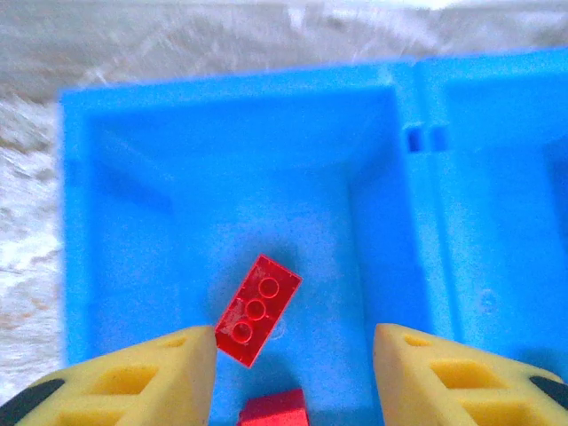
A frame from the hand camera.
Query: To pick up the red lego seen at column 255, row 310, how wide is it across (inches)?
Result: about 1.2 in
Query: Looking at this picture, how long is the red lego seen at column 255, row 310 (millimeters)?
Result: about 64 mm
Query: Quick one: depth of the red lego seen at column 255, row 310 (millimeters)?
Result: about 222 mm
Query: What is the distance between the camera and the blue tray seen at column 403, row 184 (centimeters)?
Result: about 14.8 cm
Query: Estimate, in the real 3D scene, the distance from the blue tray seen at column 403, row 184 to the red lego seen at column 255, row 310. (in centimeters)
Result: about 12.6 cm
